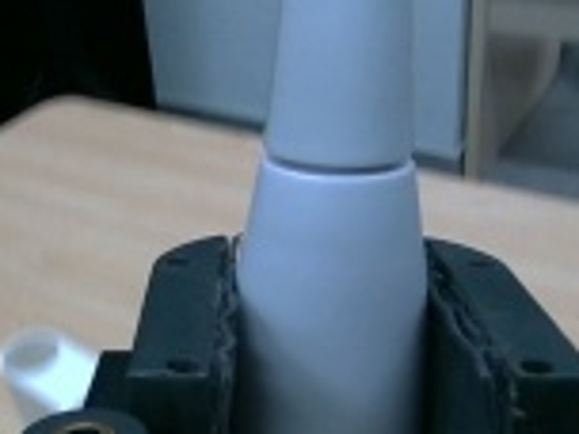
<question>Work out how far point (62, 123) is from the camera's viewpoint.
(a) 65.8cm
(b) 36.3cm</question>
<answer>(a)</answer>
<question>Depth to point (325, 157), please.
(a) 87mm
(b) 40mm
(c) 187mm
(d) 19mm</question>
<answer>(a)</answer>
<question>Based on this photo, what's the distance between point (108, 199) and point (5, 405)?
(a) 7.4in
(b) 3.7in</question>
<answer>(a)</answer>
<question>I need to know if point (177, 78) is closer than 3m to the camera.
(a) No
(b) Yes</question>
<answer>(b)</answer>
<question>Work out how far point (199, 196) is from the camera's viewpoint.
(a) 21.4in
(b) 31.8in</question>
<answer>(a)</answer>
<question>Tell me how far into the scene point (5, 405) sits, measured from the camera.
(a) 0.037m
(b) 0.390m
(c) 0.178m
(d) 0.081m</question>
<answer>(b)</answer>
